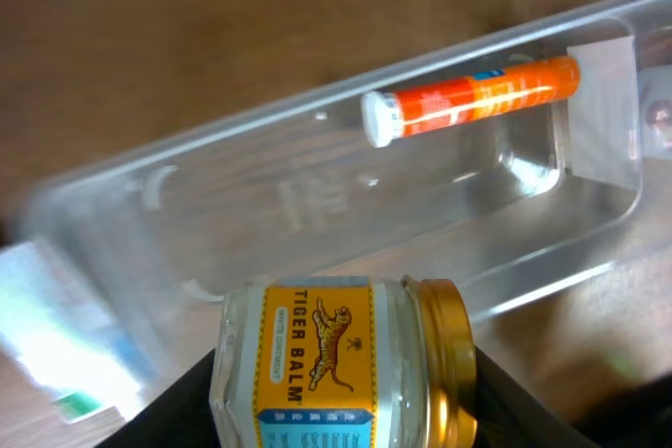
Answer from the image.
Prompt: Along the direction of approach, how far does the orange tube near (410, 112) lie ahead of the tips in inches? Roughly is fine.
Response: Around 7 in.

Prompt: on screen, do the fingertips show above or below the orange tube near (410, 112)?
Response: Below.

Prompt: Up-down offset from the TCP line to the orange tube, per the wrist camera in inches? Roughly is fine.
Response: Up: 1 in.

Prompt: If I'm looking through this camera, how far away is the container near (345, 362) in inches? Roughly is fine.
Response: Around 3 in.

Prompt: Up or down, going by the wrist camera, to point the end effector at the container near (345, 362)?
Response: Up.

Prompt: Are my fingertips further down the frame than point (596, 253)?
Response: Yes.

